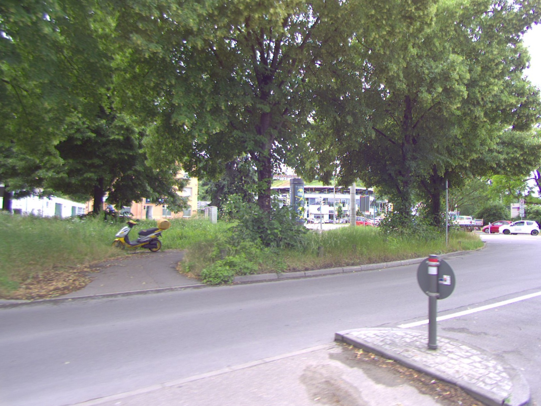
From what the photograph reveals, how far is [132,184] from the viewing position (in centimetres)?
1977

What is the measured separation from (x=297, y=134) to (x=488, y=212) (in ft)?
202

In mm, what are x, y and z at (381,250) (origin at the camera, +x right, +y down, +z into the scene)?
(3634, 1477, 10984)

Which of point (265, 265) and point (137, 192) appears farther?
point (137, 192)

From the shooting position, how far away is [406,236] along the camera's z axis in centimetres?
1333

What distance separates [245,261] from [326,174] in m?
11.2

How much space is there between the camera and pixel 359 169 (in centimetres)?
1659

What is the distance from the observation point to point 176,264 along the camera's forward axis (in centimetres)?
941

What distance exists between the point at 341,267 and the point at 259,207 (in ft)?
9.92

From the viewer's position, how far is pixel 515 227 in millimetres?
33894

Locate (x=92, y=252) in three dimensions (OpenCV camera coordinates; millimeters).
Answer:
(-5349, 1431, 10333)

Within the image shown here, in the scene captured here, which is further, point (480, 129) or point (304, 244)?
point (480, 129)

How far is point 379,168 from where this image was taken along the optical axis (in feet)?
51.9

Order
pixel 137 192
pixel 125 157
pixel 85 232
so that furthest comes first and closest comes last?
1. pixel 137 192
2. pixel 125 157
3. pixel 85 232

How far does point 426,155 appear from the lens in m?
14.9

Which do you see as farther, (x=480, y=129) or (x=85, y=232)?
(x=480, y=129)

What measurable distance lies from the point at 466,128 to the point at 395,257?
932cm

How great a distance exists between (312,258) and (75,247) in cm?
706

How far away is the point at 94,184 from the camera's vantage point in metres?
20.8

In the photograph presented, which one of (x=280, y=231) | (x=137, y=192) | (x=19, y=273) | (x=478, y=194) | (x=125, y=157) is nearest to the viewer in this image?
(x=19, y=273)

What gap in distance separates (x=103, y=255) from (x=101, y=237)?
2.34 meters

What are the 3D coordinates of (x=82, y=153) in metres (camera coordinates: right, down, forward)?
(-9.72, -2.44, 17.90)

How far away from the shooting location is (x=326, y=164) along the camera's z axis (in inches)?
655
